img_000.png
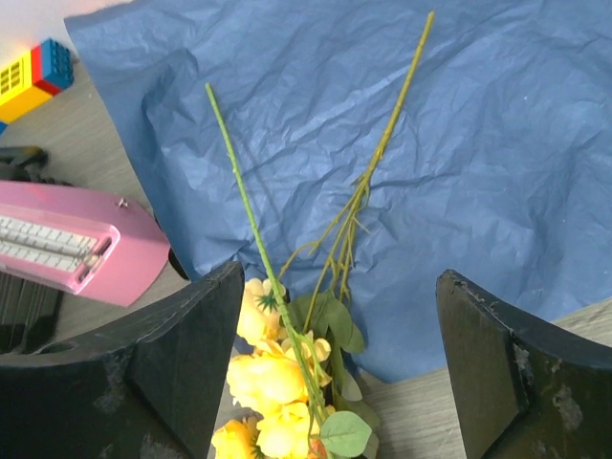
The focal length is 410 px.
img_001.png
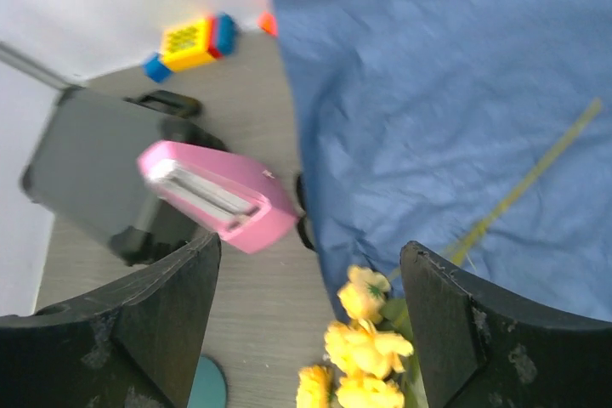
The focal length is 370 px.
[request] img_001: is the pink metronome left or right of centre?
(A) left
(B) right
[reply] A
